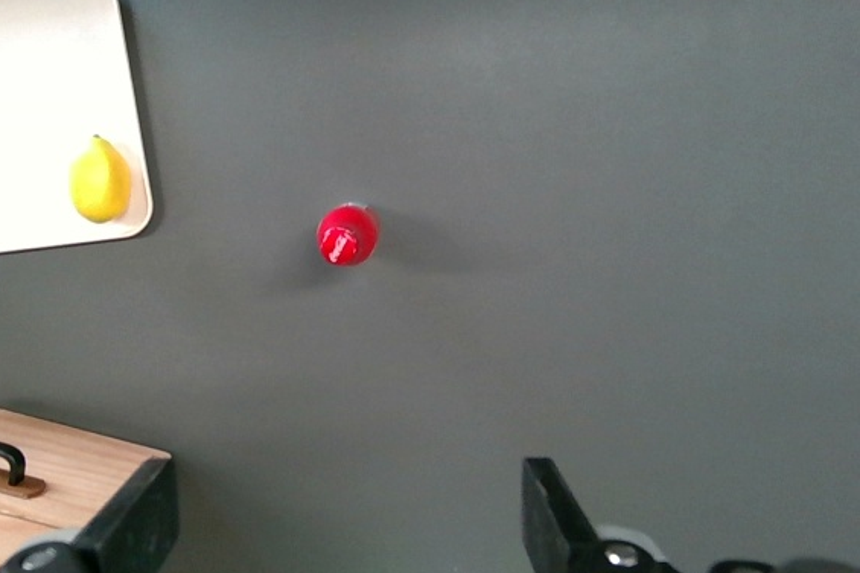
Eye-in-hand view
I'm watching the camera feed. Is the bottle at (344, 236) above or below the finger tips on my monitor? Above
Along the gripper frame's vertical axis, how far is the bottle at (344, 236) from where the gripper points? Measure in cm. Up: 4cm
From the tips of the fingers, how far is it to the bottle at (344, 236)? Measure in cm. Approx. 31cm
